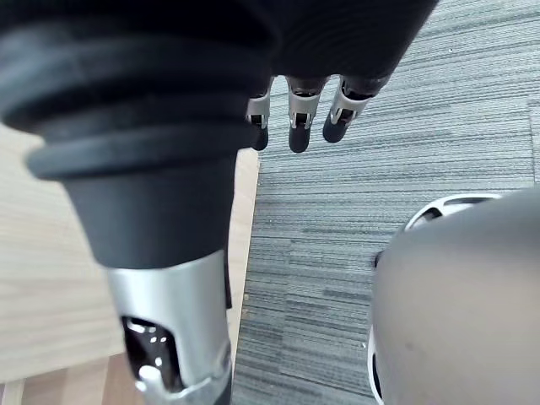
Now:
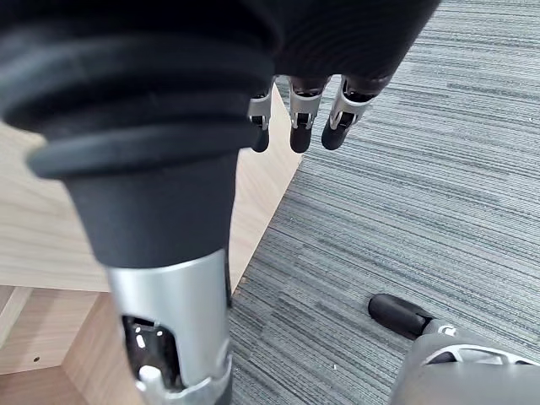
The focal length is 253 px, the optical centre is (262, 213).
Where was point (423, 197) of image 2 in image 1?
[383, 155]
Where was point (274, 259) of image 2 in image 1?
[268, 265]
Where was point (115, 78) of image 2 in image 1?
on the gripper
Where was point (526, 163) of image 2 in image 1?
[462, 90]
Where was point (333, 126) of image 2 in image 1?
on the gripper
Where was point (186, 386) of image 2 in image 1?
on the gripper
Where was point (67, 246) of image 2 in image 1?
[40, 327]
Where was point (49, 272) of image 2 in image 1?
[30, 361]
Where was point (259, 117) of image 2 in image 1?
on the gripper
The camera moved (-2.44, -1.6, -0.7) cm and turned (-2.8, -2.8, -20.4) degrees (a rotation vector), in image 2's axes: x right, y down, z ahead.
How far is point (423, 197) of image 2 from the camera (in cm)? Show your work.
In image 1: (383, 155)
Lens distortion: small
Corrected for the turn = (383, 155) rotated by (2.8, 2.8, 20.4) degrees = (415, 190)
Parallax in x = 415 − 423 = -8 px, too small to triangulate
Depth by eye ≈ 58.4 cm
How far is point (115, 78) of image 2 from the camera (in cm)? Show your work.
In image 1: it moves with the camera, so can't triangulate
Depth by eye ≈ 4.1 cm
